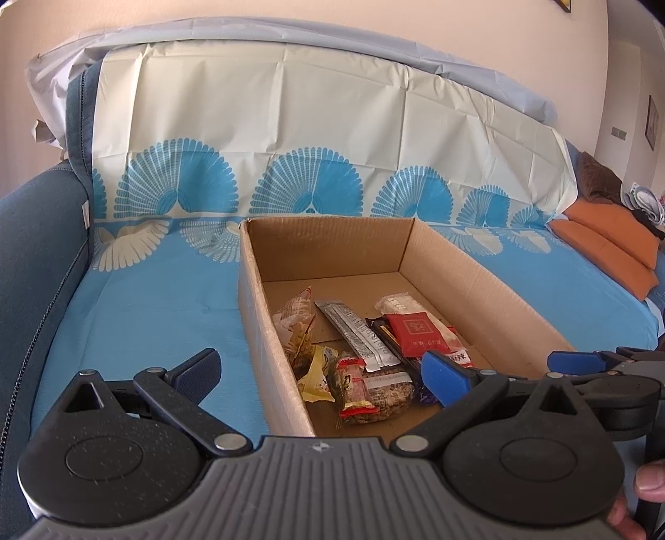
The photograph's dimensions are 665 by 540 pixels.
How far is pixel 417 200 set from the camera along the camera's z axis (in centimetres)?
79.1

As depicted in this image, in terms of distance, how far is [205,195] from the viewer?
1.928 feet

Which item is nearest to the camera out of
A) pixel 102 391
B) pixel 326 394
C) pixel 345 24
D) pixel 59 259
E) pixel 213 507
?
pixel 213 507

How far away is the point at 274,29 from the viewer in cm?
51.6

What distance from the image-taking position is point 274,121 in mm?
591

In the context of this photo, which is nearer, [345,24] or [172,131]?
[172,131]

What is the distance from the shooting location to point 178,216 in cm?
56.6

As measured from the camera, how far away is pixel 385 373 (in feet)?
0.97

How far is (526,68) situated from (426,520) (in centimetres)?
150.9

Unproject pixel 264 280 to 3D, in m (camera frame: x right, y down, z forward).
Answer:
(-0.088, 0.004, 0.455)

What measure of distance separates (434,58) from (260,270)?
32.63 inches

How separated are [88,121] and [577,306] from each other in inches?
47.02

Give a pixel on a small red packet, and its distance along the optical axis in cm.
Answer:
(416, 332), 32.3 cm

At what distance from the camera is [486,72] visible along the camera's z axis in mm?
784

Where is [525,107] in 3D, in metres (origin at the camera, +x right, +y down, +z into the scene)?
(0.757, -0.640, 0.846)

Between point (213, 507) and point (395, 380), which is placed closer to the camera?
point (213, 507)

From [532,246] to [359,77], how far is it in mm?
748

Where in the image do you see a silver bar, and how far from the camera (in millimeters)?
[353,336], 344 millimeters

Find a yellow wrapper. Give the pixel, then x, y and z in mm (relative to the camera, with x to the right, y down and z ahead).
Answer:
[318,370], at (-5, 82, 266)

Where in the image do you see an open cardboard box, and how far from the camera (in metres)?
(491, 287), 0.355 metres

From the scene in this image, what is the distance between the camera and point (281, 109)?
58.7cm
